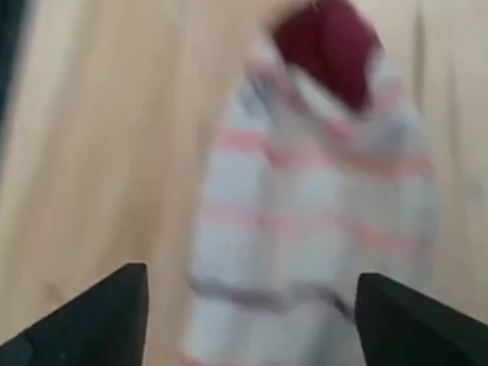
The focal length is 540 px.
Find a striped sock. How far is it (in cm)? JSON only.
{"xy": [310, 271], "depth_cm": 14.8}
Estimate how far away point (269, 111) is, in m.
0.16
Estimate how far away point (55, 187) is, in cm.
16.3
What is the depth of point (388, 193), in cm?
15.3
